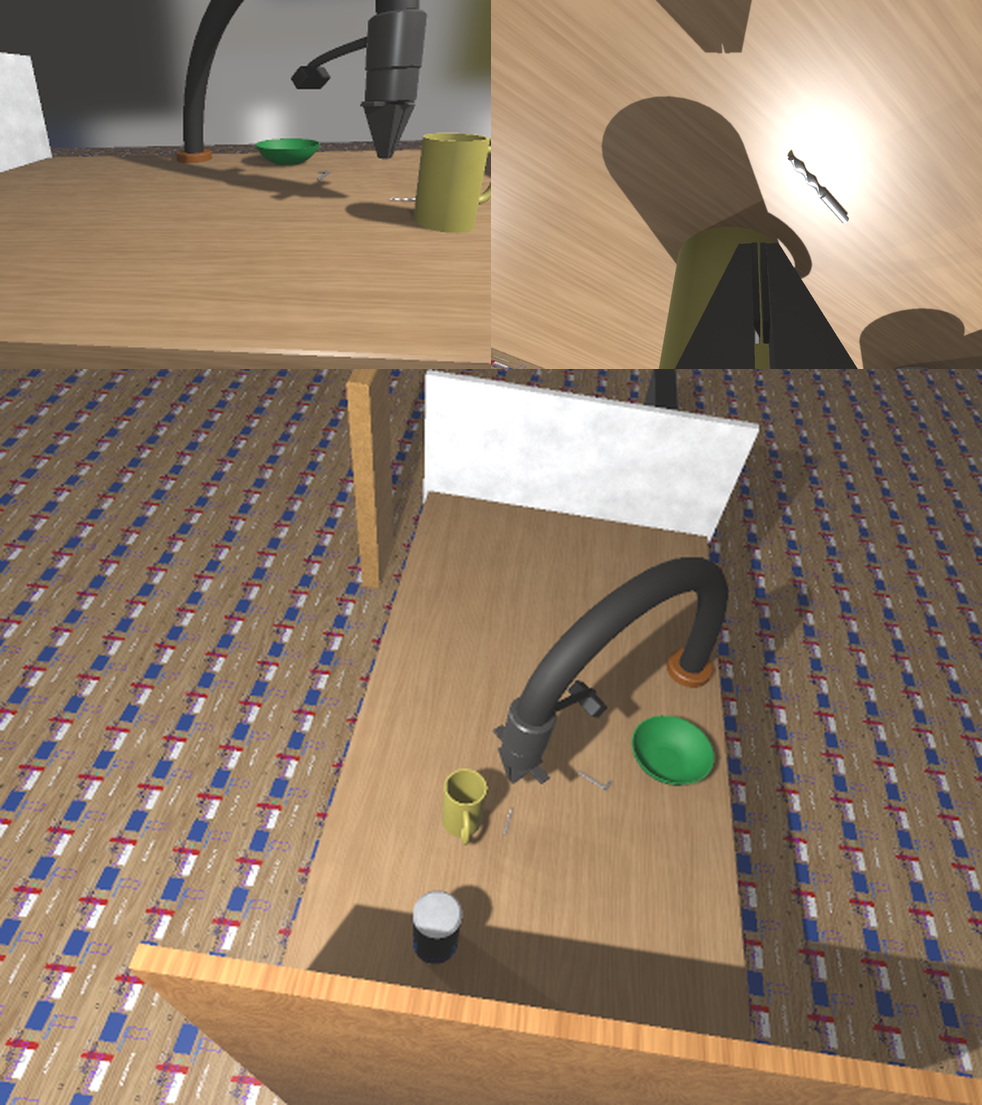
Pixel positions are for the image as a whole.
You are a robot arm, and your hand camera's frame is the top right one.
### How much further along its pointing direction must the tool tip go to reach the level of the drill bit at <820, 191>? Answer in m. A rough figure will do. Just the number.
0.06

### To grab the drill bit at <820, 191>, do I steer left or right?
right

